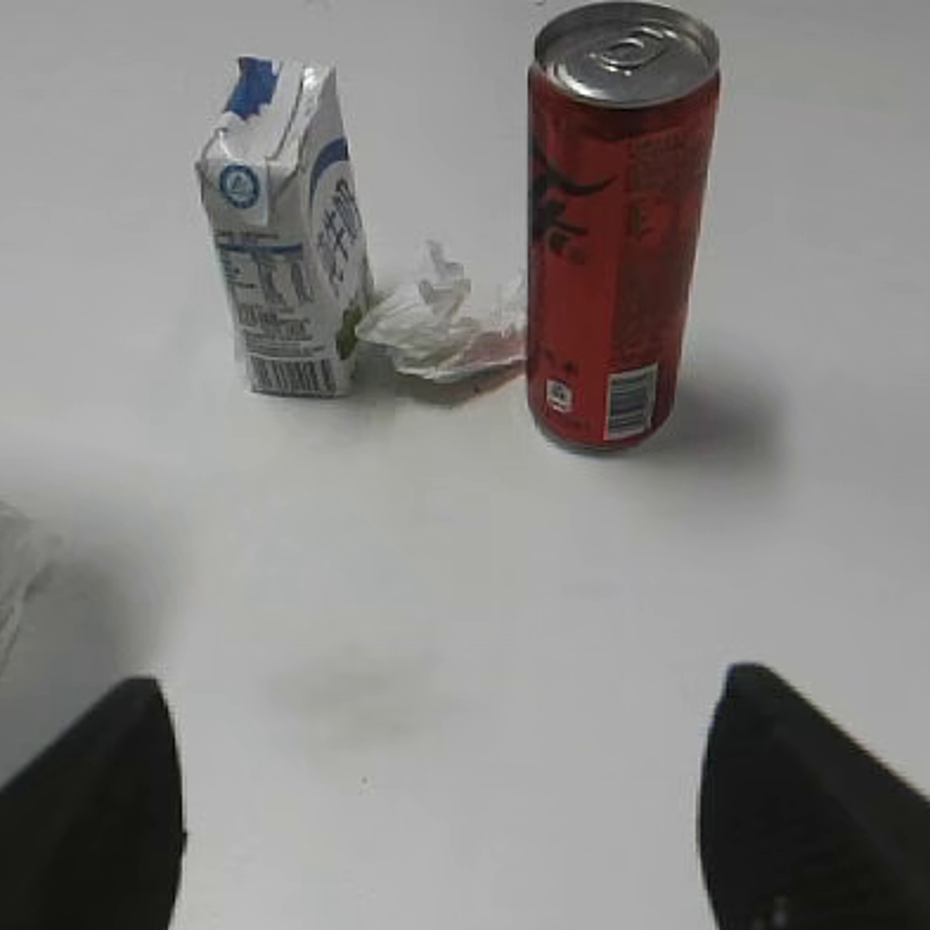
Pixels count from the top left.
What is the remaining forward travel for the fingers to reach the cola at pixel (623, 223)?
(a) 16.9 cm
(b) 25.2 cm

b

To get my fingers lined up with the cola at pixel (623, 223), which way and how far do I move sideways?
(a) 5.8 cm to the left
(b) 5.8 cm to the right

b

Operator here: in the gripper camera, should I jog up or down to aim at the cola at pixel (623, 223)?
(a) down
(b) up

b

